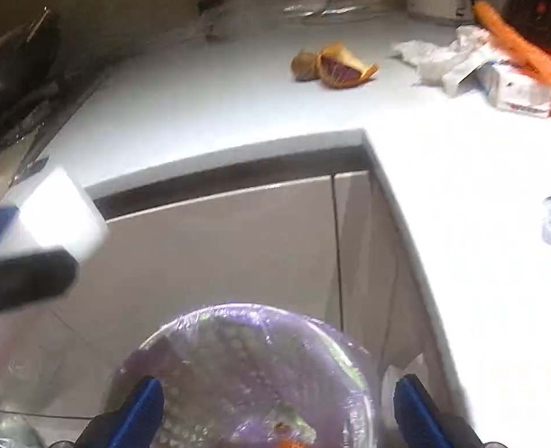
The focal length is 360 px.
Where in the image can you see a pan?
[2, 64]

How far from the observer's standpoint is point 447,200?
0.212 metres

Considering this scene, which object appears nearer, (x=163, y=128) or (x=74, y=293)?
(x=163, y=128)

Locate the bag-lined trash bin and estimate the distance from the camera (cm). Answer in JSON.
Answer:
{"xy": [243, 433], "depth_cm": 45.9}

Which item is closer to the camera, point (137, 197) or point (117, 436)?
point (117, 436)

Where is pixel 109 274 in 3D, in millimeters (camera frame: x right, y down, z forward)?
(-209, 57, 411)

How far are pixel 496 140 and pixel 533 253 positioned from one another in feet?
0.426

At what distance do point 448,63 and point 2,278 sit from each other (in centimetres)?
38.9

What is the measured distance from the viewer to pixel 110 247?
380mm

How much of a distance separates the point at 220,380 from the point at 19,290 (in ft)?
1.203

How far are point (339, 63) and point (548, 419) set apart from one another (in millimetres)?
338

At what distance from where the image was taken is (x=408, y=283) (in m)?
0.206

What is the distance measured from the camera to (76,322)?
484 millimetres

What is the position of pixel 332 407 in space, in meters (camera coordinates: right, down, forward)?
(0.051, 0.161, 0.281)

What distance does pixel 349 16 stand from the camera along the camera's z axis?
0.667 metres

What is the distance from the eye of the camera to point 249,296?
457 millimetres

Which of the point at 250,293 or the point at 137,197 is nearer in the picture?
the point at 137,197

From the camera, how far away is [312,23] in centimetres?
64.6

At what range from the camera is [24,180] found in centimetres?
38.3
